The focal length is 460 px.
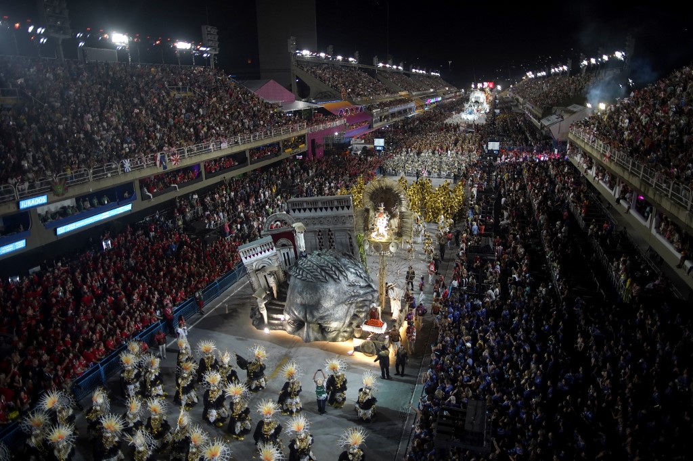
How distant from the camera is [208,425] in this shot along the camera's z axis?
12.5 meters

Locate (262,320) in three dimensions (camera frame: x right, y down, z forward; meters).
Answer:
(-3.23, 3.49, 17.83)

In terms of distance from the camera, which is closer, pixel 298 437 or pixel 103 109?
pixel 298 437

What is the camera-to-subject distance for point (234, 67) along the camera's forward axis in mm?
59375

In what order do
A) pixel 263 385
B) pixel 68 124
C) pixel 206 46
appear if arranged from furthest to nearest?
pixel 206 46 > pixel 68 124 > pixel 263 385

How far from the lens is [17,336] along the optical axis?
14789 millimetres

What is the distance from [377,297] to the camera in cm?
1728

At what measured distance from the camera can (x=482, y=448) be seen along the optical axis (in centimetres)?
682

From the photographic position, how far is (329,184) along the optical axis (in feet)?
117

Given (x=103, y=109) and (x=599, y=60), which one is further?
(x=599, y=60)

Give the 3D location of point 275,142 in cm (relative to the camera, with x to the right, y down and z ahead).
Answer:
(-619, -765, 4003)

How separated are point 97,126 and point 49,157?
14.5 feet

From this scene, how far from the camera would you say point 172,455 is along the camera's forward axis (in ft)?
36.6

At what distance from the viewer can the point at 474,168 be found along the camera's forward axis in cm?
4228

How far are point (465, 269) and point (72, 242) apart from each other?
62.9 ft

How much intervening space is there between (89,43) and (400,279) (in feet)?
115

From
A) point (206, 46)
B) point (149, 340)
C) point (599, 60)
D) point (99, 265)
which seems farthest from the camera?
point (599, 60)

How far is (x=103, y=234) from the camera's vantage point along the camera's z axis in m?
24.5

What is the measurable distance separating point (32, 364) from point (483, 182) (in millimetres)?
31716

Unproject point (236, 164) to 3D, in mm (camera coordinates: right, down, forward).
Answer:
(-8445, -5067, 35469)

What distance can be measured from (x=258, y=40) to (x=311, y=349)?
50068mm

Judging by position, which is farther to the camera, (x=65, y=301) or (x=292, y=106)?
(x=292, y=106)

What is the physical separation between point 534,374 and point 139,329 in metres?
13.0
